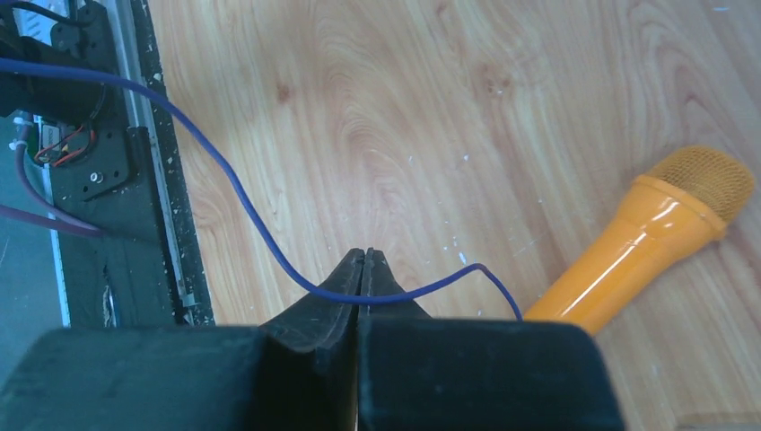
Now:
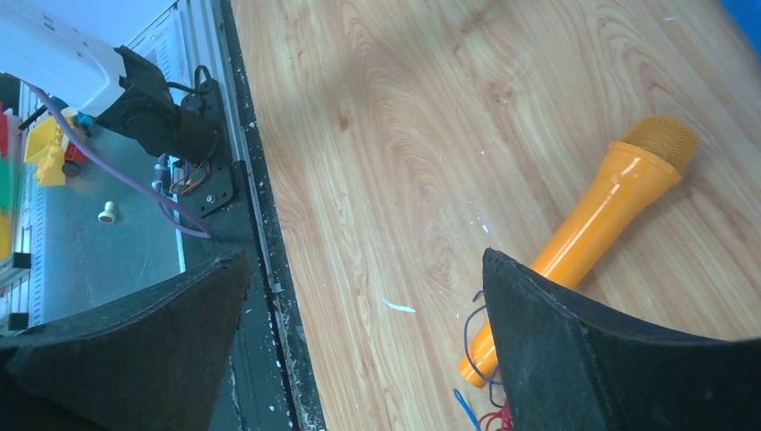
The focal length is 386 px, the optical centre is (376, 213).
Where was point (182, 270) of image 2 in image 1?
[59, 269]
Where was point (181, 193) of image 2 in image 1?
[55, 163]
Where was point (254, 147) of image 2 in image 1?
[160, 109]
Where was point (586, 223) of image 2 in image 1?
[601, 279]
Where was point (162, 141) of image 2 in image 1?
[11, 92]
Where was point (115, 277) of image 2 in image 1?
out of view
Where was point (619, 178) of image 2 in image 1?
[647, 224]
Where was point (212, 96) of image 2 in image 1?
[97, 29]
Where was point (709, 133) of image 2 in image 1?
[750, 170]
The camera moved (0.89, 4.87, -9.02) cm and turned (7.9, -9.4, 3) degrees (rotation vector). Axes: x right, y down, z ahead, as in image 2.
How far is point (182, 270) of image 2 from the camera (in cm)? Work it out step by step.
Same point in image 1: (59, 269)
Lens distortion: small
With the camera's turn undone = (59, 269) rotated by (-7.9, 9.4, -3) degrees = (150, 329)
Shift in y = 329 - 270 = 59 px
Pixels from centre = 329 - 213 = 116 px
Depth = (focal length · move down - pixels from centre · move ahead) / shift = (386 · 4.87 - 116 · (-9.02)) / 59 = (1879.82 - (-1046.32)) / 59 = 2926.14 / 59 = 49.6 cm
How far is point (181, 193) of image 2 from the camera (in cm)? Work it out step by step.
Same point in image 1: (55, 163)
Lens distortion: small
With the camera's turn undone = (55, 163) rotated by (-7.9, 9.4, -3) degrees = (151, 232)
Shift in y = 232 - 193 = 39 px
Pixels from centre = 232 - 213 = 19 px
Depth = (focal length · move down - pixels from centre · move ahead) / shift = (386 · 4.87 - 19 · (-9.02)) / 39 = (1879.82 - (-171.38)) / 39 = 2051.2 / 39 = 52.6 cm
